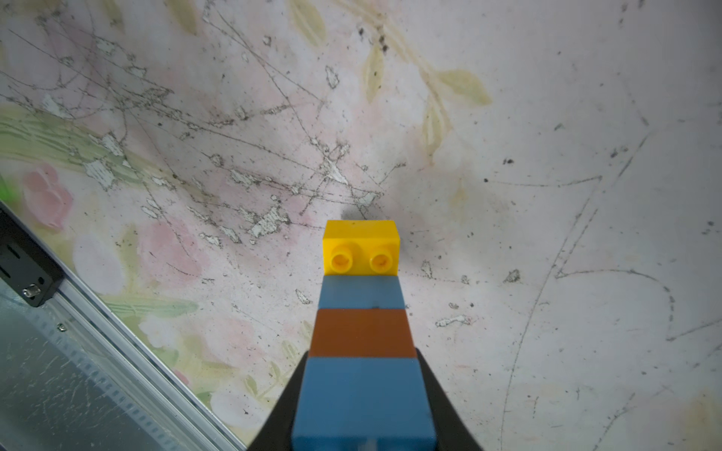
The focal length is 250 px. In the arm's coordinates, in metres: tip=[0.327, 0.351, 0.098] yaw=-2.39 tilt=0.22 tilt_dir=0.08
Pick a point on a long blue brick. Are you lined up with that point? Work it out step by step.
Long blue brick: at (362, 398)
Where the gripper would land: (379, 260)
Error right in the image ≈ 0.005 m, after correcting for the viewing angle (in raw pixels, the point is left of the landing spot)
Error up in the image ≈ 0.017 m, after correcting for the viewing angle (in raw pixels, the point is below the landing spot)
Image right, in the arm's axes = (cos(yaw), sin(yaw)) = (cos(-2.39), sin(-2.39)) = (-0.731, -0.683)
Image up, in the arm's axes = (-sin(yaw), cos(yaw)) = (0.683, -0.731)
Move = error right · image right + error up · image up = 0.005 · (-0.731, -0.683) + 0.017 · (0.683, -0.731) = (0.008, -0.016) m
Target = tip + move = (0.327, 0.351) + (0.008, -0.016) = (0.335, 0.335) m
Distance to move = √(0.008² + (-0.016)²) = 0.018 m
Lined up (within 0.02 m)? 0.018 < 0.02, so yes
